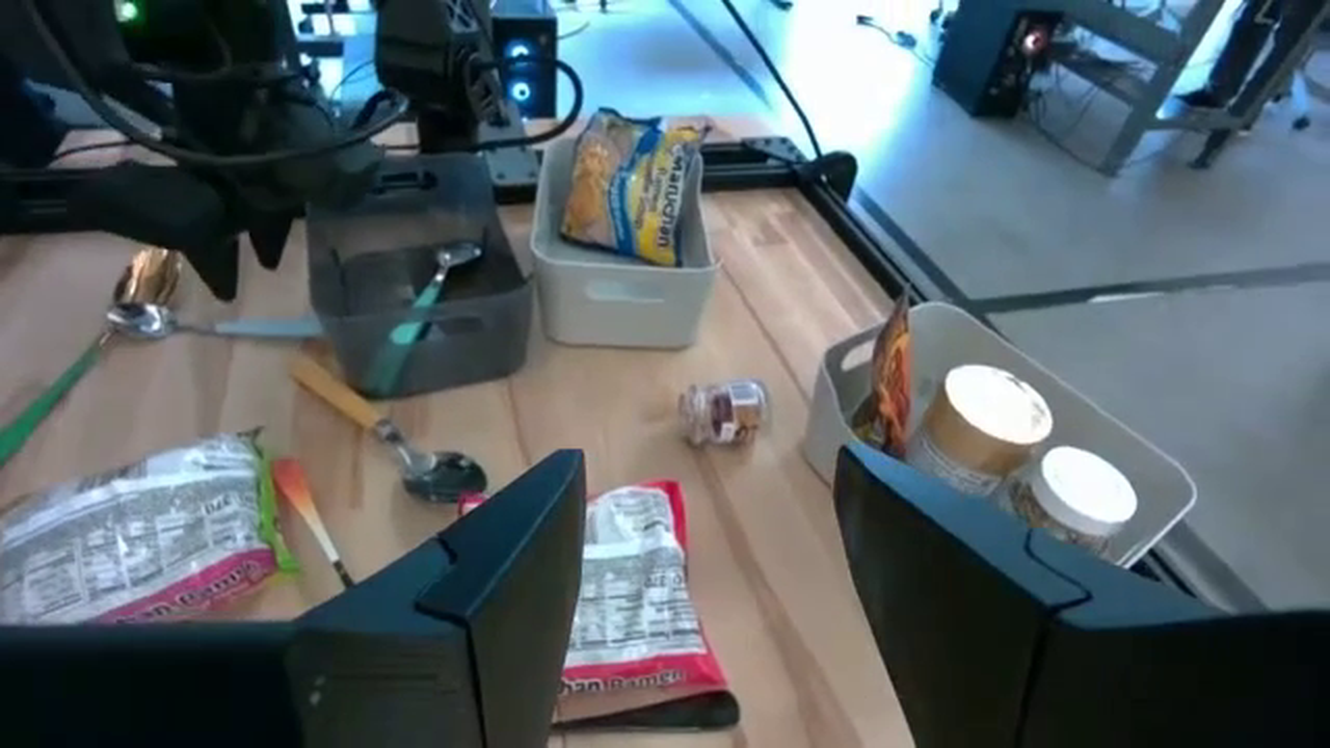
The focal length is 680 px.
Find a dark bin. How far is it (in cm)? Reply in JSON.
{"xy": [427, 210], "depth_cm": 59.7}
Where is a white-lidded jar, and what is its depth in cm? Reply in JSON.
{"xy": [986, 424], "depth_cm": 34.7}
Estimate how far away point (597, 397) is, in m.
0.487
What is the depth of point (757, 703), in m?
0.346
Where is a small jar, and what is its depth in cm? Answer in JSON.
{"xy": [722, 408], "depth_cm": 44.5}
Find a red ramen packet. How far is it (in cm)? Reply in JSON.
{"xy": [645, 678], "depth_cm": 33.0}
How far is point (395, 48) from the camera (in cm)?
53.0
